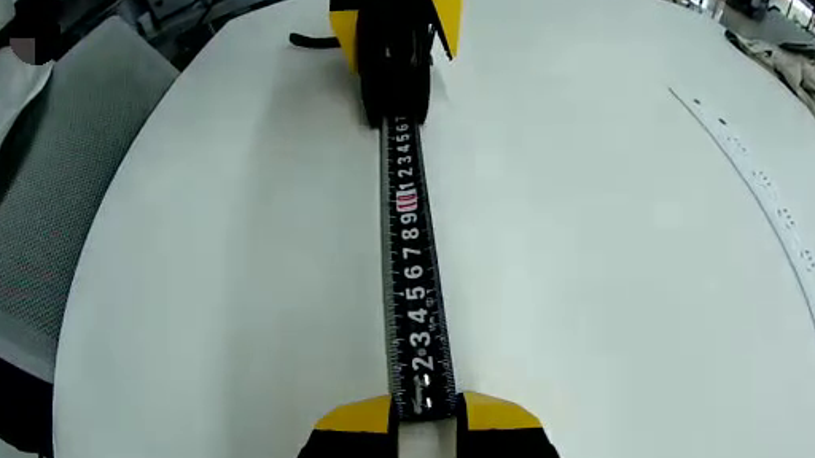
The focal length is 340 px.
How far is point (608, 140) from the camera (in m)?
0.207
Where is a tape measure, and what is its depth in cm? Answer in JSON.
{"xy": [422, 387], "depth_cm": 11.5}
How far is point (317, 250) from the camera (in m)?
0.167
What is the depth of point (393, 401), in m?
0.104
